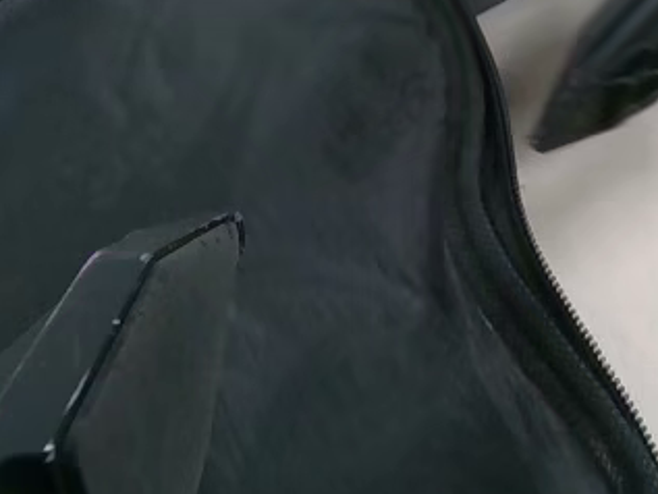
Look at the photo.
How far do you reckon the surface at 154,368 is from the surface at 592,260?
Somewhere around 5.7 inches.
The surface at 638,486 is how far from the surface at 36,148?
Best guess: 6.8 inches.
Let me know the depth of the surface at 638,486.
Close to 6.3 inches.
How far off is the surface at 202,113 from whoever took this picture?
It's about 8.9 inches away.
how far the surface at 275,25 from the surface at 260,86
They're about 0.9 inches apart.
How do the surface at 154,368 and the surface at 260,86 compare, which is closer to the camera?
The surface at 154,368 is the nearer one.
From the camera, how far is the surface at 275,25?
Roughly 9.2 inches.
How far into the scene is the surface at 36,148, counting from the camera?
It's about 9.1 inches away.
